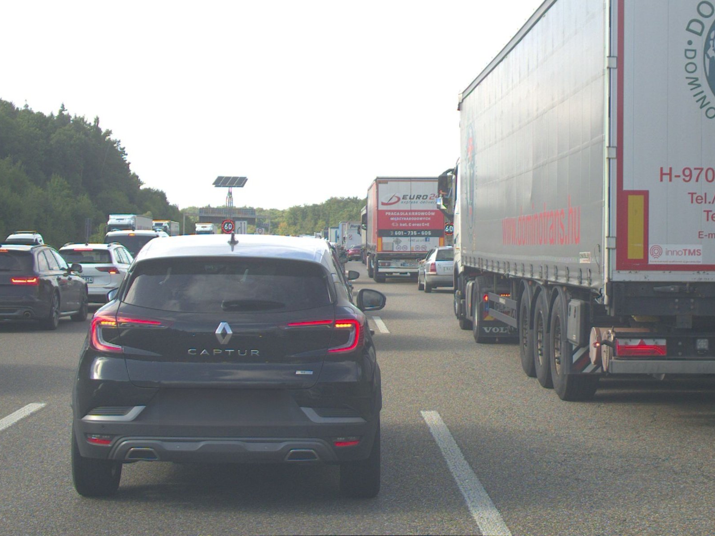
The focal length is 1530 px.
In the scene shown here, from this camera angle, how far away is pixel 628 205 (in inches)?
449

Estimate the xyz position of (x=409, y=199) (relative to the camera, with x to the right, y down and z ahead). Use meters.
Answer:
(1.92, -2.50, 56.48)

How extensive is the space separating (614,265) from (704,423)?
1.99m

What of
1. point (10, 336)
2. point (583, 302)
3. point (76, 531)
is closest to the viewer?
point (76, 531)

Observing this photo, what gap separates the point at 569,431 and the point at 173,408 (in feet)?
16.9

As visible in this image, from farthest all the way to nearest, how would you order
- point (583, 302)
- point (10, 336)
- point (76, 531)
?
point (10, 336) > point (583, 302) > point (76, 531)

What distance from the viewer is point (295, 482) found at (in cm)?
939

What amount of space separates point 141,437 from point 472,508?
1976 millimetres

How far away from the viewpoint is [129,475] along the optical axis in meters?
9.17

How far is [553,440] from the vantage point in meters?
12.0

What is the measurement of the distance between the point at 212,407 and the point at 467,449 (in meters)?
3.44

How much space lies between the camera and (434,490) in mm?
9420

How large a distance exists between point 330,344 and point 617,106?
14.0ft

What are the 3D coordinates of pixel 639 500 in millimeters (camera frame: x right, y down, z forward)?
(1722, 1408, 9346)

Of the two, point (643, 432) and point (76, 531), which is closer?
point (76, 531)

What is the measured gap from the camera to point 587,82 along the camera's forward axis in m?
13.6

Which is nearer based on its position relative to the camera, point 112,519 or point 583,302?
point 112,519

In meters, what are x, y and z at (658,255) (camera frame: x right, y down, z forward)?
(2.29, -0.10, 11.64)

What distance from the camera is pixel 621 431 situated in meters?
12.6

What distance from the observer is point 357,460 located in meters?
8.39

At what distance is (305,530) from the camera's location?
322 inches

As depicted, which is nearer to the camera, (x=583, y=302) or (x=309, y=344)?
(x=309, y=344)

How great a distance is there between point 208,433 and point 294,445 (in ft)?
1.53
